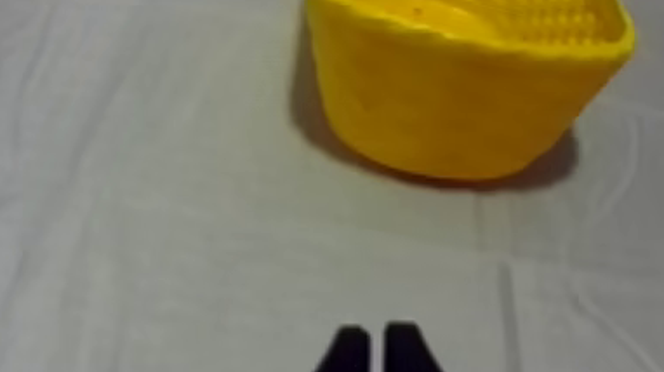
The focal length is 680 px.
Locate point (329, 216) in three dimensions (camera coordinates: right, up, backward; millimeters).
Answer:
(-1, -15, -340)

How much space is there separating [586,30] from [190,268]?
263 mm

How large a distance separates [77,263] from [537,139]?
9.41 inches

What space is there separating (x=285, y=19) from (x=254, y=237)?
18.9cm

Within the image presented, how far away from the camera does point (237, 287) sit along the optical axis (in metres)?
0.303

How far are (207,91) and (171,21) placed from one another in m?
0.077

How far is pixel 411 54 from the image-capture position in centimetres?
29.6

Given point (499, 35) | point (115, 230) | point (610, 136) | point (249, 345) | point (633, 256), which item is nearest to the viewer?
point (249, 345)

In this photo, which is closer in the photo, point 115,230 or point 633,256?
point 115,230

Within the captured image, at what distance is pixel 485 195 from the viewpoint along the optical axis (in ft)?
1.208

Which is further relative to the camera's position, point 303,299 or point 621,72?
point 621,72

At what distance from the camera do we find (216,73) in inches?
15.86

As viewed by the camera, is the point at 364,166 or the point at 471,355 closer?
the point at 471,355

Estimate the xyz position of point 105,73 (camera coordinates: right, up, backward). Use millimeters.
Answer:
(-137, 68, -387)

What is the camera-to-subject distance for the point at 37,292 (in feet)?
0.922

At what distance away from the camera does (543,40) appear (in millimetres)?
427

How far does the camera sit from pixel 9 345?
0.262 meters

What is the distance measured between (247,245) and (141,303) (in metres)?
0.059

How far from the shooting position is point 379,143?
0.351m

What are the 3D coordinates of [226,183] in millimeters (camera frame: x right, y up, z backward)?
(-54, 2, -344)

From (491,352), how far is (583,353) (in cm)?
5.0

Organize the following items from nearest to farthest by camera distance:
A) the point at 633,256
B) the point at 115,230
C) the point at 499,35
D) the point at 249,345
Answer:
the point at 249,345
the point at 115,230
the point at 633,256
the point at 499,35

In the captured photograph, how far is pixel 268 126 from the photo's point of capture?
378mm
